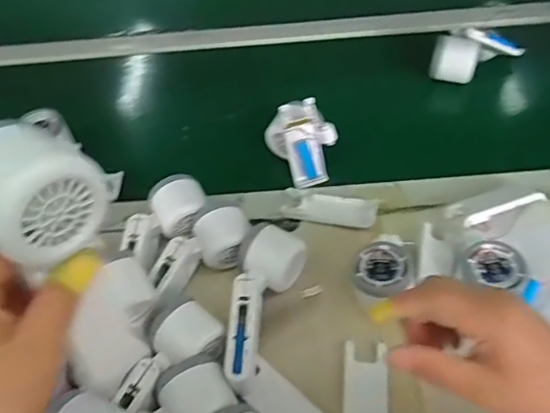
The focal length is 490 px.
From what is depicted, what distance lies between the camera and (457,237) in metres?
0.52

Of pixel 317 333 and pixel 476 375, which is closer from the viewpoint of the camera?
pixel 476 375

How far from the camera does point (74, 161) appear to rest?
0.758 ft

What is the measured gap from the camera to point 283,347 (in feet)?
1.55

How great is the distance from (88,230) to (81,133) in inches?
57.33

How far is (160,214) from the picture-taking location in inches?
20.74

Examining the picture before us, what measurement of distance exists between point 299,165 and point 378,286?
0.19m

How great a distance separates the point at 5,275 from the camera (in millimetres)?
244

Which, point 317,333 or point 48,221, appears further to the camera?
point 317,333

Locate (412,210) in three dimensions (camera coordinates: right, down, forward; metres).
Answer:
(0.155, 0.004, 0.549)

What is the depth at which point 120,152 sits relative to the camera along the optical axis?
5.418 ft

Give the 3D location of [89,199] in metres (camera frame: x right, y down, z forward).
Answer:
(-0.093, -0.003, 0.245)

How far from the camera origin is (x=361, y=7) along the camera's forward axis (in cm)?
127.2

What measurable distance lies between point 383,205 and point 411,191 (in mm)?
37

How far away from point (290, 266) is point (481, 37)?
1.387ft

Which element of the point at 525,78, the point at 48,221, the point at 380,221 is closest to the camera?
the point at 48,221

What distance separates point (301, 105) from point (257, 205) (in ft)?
0.42

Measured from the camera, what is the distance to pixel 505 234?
20.22 inches

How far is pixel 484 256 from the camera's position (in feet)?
1.53

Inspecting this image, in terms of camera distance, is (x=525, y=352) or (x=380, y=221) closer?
(x=525, y=352)

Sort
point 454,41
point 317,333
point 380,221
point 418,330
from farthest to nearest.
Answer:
point 454,41, point 380,221, point 317,333, point 418,330

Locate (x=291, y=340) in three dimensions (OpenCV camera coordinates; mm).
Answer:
(16, 131, 479)

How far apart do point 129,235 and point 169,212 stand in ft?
0.16
